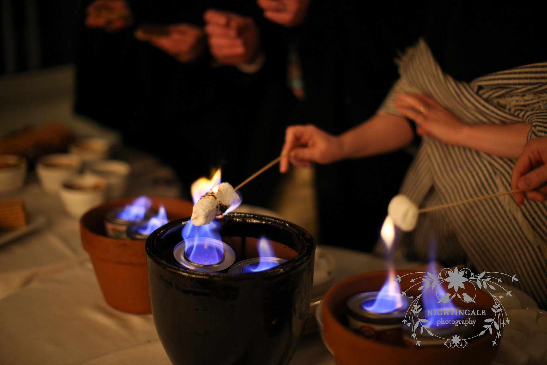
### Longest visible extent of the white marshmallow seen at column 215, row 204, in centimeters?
It measures roughly 6.5 centimeters.

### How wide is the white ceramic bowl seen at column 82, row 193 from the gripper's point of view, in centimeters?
I'd estimate 9.3 centimeters.

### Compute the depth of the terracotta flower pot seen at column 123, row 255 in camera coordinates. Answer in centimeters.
That's 80.1 centimeters.

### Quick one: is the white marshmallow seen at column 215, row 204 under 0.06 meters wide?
yes

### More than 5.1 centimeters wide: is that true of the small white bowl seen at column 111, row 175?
yes

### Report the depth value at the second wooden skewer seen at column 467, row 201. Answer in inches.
It's about 29.5 inches away.

